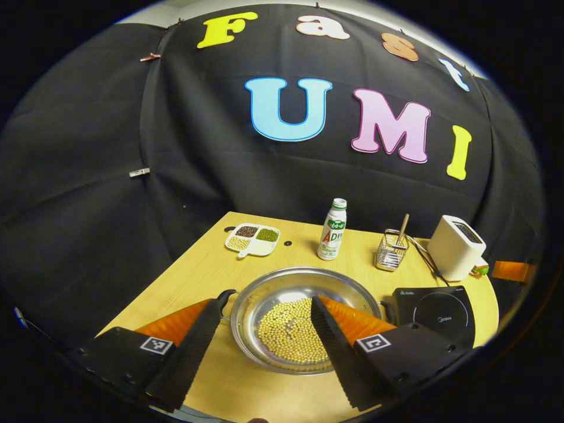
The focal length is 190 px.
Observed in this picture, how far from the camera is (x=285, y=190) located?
0.762 m

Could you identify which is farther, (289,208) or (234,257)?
(289,208)

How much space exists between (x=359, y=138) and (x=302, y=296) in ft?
2.108

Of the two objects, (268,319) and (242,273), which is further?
(242,273)

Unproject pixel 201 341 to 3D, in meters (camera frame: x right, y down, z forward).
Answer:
(-0.048, 0.094, 0.084)

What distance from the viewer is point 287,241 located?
63.8 cm

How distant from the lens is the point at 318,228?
2.398 feet

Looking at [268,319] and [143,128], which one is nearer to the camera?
[268,319]

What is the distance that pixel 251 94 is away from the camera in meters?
0.603

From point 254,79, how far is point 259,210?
0.641 m

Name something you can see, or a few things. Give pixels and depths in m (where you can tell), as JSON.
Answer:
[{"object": "shallow steel pot", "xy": [295, 282], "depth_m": 0.391}, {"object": "plastic bottle", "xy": [333, 230], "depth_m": 0.499}, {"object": "stick", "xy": [404, 224], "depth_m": 0.514}, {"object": "wooden table", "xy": [212, 264], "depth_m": 0.493}, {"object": "black induction cooktop", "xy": [435, 314]}]

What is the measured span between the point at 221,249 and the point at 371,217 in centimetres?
60.5

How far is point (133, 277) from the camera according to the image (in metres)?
0.571

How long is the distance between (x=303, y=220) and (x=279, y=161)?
293 millimetres

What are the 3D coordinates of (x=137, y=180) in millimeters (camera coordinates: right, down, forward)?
(-597, -153, 607)

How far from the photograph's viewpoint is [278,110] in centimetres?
62.7

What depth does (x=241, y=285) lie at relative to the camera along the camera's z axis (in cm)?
43.3

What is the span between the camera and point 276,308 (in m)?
0.361
